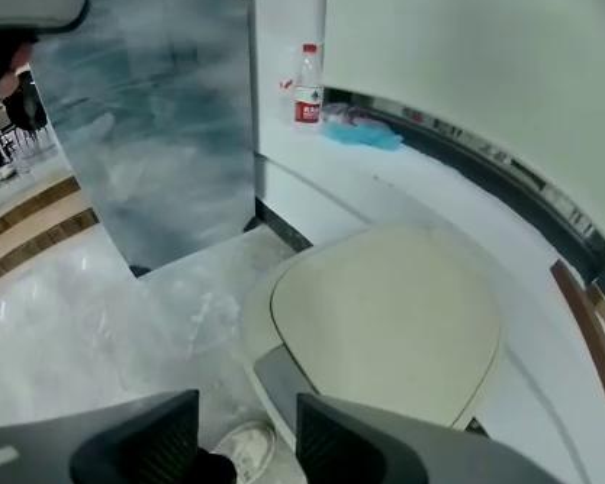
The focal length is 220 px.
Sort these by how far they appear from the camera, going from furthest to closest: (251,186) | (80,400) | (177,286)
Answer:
(251,186) → (177,286) → (80,400)

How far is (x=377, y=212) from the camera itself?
478 millimetres

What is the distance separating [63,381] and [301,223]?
892 millimetres

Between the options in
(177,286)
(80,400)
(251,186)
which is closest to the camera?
(80,400)

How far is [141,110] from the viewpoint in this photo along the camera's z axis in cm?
40.6

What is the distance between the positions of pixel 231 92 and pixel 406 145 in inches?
19.82

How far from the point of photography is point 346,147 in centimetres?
55.3

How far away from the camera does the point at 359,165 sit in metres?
0.476

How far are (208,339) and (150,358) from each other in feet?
0.562

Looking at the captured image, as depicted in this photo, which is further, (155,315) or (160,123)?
(155,315)

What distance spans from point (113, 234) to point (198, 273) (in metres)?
0.300

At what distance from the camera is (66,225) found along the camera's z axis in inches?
27.94

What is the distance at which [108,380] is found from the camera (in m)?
0.351

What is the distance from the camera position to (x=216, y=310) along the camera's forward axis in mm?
580

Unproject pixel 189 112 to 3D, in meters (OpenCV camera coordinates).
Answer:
(-0.267, -0.347, 0.491)

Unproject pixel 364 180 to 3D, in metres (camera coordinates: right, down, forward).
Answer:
(0.132, -0.130, 0.474)

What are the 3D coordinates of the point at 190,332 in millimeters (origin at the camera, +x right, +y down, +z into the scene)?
(-302, 245, 513)

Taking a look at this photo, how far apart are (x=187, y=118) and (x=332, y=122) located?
0.395 metres

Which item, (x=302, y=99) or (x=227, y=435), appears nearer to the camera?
(x=227, y=435)

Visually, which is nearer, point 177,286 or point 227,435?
point 227,435

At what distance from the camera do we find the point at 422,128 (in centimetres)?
58.4

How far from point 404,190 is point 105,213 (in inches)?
28.18

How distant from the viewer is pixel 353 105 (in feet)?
2.277
